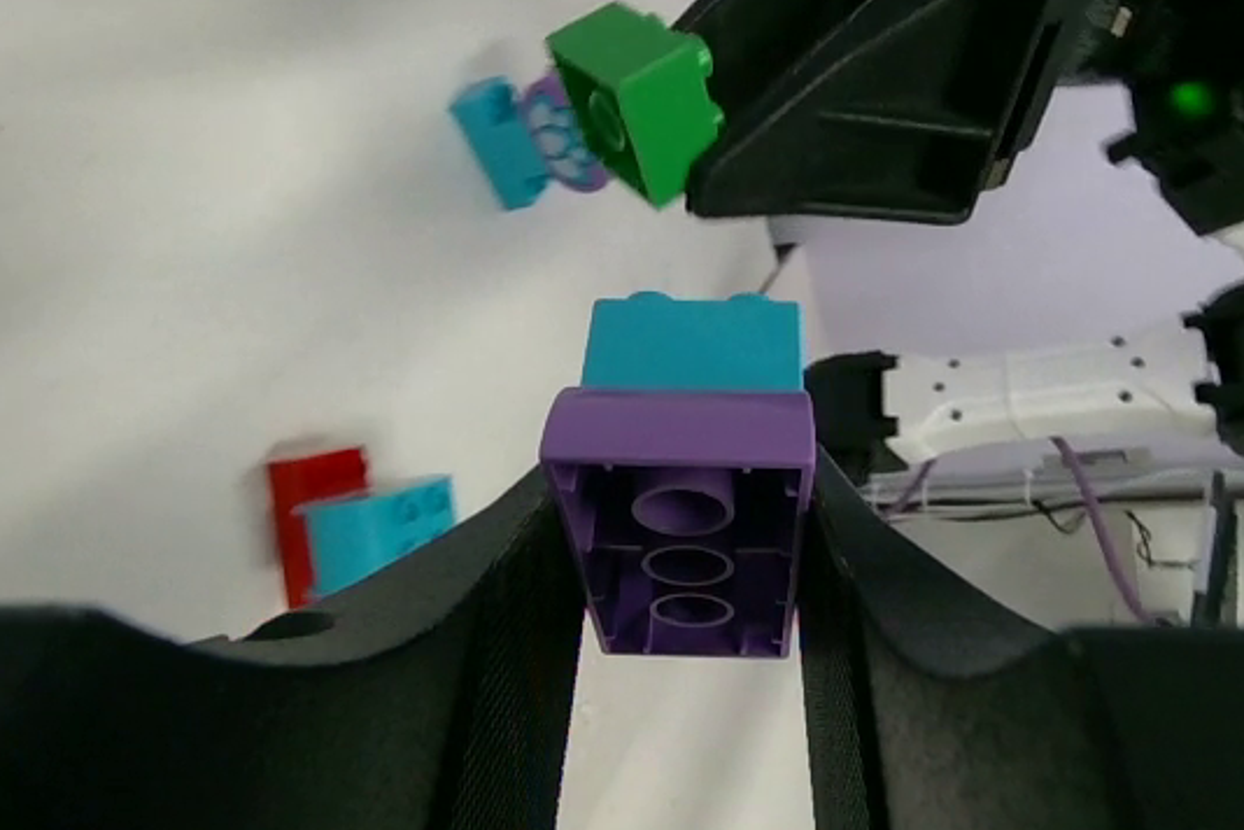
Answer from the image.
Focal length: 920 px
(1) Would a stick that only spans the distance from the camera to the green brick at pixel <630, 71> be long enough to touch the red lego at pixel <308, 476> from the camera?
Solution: no
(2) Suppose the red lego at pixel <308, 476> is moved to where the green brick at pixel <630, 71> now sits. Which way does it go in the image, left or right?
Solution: right
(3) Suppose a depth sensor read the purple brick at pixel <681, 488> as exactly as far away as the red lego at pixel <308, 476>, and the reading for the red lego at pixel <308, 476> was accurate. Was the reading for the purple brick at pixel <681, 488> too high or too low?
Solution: too high
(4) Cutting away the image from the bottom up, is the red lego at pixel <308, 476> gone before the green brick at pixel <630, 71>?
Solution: yes
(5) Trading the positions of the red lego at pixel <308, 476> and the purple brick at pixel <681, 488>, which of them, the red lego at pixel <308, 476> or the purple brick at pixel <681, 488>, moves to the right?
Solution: the red lego
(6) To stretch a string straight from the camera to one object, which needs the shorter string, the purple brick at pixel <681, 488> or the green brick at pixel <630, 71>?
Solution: the purple brick
